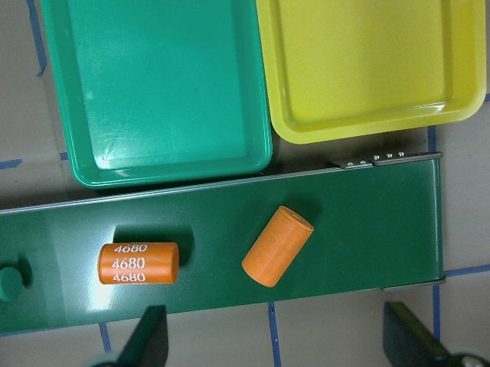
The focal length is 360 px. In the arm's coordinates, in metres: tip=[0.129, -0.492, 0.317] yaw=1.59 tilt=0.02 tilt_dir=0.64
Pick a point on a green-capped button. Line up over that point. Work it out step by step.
Green-capped button: pixel (11, 278)
Spot straight below the gripper: (255, 206)
Offset right in the picture ≈ -0.284 m
Offset up in the picture ≈ -0.077 m
Picture right, in the arm's axes = (cos(yaw), sin(yaw)) = (cos(1.59), sin(1.59)) = (-0.019, 1.000)
Picture up, in the arm's axes = (-sin(yaw), cos(yaw)) = (-1.000, -0.019)
Move = offset right · picture right + offset up · picture up = -0.284 · (-0.019, 1.000) + (-0.077) · (-1.000, -0.019) = (0.082, -0.283) m
Goal = tip + move = (0.129, -0.492) + (0.082, -0.283) = (0.211, -0.775) m
Distance to move = √(0.082² + (-0.283)²) = 0.295 m
Lined up before moving (within 0.02 m)? 0.295 ≥ 0.02, so no
